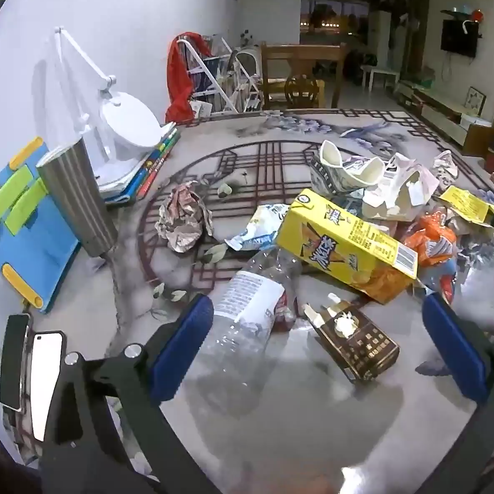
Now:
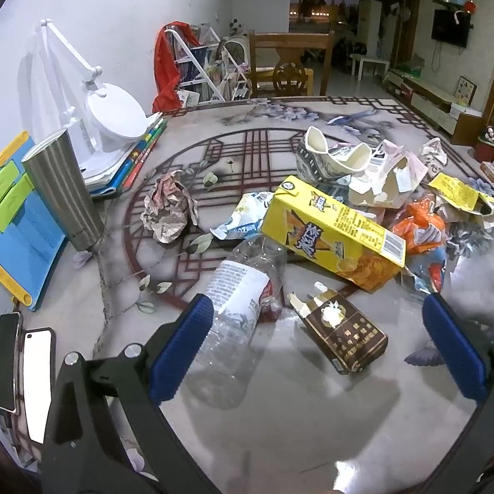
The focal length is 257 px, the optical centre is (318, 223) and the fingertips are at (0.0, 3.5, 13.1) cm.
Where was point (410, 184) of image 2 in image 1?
[422, 197]
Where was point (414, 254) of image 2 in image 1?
[426, 266]
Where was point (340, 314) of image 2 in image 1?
[353, 325]
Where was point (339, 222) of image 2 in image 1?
[353, 235]
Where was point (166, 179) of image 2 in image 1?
[182, 189]
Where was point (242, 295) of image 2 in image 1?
[257, 305]
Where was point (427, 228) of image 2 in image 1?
[439, 240]
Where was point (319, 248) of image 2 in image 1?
[334, 260]
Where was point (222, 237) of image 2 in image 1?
[238, 248]
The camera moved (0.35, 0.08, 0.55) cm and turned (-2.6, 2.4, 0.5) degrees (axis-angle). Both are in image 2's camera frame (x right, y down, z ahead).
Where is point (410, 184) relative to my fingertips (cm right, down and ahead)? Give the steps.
Same point in image 1: (422, 197)
Lens distortion: small
With the camera's turn undone = (422, 197) rotated by (2.6, -2.4, -0.5) degrees = (410, 185)
Disparity in y = 185 − 184 = 1 px, too small to triangulate
Estimated depth ≈ 23.0 cm
Right of the camera ≈ 8.7 cm
Down from the camera ≈ -3.7 cm
Offset = (right, down, depth) − fingertips = (8.7, -3.7, 23.0) − (0.0, 3.5, 13.1) = (8.7, -7.2, 9.9) cm
Would the fingertips close on that exact spot? no
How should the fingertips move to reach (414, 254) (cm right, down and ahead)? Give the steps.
Same point in image 1: (426, 266)
Lens distortion: small
With the camera's turn undone = (426, 266) rotated by (2.6, -2.4, -0.5) degrees = (413, 253)
Disparity in x = 413 − 414 = -1 px, too small to triangulate
Estimated depth ≈ 23.9 cm
Right of the camera ≈ 9.5 cm
Down from the camera ≈ 3.1 cm
Offset = (right, down, depth) − fingertips = (9.5, 3.1, 23.9) − (0.0, 3.5, 13.1) = (9.5, -0.4, 10.8) cm
Would the fingertips close on that exact spot? no
